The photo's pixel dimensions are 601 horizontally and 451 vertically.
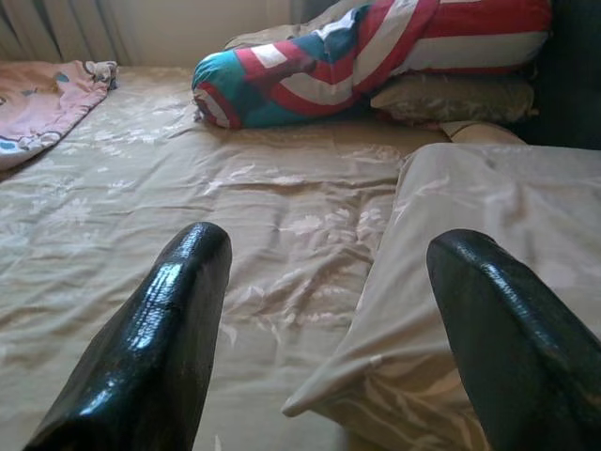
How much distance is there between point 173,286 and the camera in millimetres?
69

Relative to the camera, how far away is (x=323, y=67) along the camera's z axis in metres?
0.920

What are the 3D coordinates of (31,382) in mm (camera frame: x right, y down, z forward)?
(-314, 180, 438)

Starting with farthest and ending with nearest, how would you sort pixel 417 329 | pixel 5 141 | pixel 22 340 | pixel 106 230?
pixel 5 141 → pixel 106 230 → pixel 22 340 → pixel 417 329

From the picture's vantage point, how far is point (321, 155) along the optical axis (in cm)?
88.7

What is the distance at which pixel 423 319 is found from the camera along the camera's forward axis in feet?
1.211

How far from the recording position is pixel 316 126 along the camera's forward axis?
1.003 m

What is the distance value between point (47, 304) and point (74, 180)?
1.180ft

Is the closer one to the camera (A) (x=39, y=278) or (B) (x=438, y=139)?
(A) (x=39, y=278)

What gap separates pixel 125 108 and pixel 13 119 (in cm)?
26.8

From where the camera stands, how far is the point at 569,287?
407 mm

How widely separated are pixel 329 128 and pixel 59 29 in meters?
1.086

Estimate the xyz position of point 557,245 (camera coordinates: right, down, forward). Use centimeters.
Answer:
(31.5, 2.2, 46.5)

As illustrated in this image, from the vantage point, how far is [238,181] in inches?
31.36

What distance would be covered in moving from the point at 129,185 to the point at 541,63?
99.6 cm

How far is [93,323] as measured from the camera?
503 millimetres

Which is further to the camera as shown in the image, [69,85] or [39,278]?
[69,85]

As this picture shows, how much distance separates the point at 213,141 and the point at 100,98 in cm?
45.9

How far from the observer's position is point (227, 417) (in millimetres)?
409

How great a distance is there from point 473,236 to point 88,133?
1072 mm

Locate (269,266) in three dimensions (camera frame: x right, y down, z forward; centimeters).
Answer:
(-5.1, 6.1, 59.7)

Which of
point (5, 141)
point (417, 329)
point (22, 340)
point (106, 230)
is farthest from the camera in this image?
point (5, 141)

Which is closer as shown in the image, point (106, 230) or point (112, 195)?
point (106, 230)
